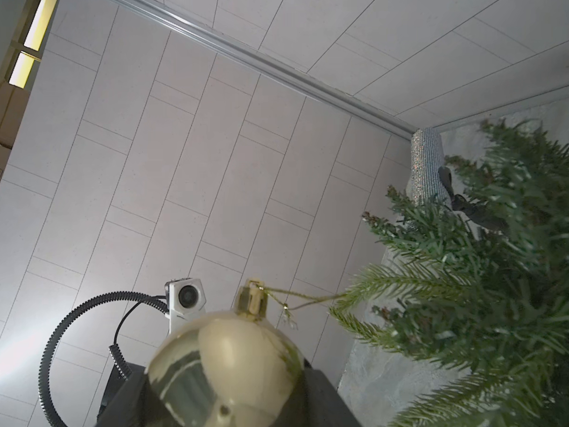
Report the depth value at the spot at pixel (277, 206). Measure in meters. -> I'd estimate 0.811 m.
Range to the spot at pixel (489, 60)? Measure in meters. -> Around 0.583 m.
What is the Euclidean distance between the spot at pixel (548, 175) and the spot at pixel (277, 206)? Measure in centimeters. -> About 66.4 cm, straight-line.
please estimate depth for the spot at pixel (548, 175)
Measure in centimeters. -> Its depth is about 16.1 cm.
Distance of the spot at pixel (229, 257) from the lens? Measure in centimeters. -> 78.6 cm or so.
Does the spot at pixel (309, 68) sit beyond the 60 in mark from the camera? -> Nope.
